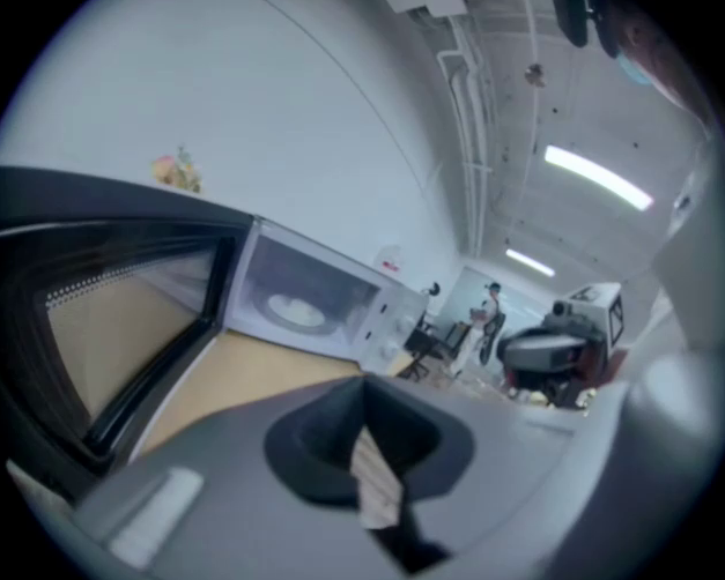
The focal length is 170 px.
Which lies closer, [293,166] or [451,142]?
[293,166]

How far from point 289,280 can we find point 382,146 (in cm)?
135.8

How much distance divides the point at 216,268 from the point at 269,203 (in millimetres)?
797

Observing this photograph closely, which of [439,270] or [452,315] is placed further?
[452,315]

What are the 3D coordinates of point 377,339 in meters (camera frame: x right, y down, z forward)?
(0.036, 0.119, 0.410)

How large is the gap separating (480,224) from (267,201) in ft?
10.736

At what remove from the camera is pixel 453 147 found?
1878mm

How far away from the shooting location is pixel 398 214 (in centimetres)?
171.0

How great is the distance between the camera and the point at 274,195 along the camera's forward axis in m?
0.821

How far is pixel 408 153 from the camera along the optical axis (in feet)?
4.655

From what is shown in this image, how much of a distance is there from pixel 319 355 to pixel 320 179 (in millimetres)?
1047

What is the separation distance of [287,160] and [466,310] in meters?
4.294

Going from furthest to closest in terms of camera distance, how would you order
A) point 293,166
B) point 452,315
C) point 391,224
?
point 452,315 > point 391,224 > point 293,166

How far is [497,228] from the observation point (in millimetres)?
3031

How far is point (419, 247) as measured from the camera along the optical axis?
2312 mm

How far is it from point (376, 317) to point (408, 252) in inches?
75.93

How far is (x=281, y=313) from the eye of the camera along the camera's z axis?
1.237 ft

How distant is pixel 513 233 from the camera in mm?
2805

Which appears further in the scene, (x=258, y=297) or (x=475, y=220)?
(x=475, y=220)

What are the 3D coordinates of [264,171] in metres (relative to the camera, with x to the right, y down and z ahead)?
(-0.499, -0.603, 0.715)

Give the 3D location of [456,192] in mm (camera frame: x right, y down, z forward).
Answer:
(1543, -1611, 2450)

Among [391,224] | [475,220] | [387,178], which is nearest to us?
[387,178]

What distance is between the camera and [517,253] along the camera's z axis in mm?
3071
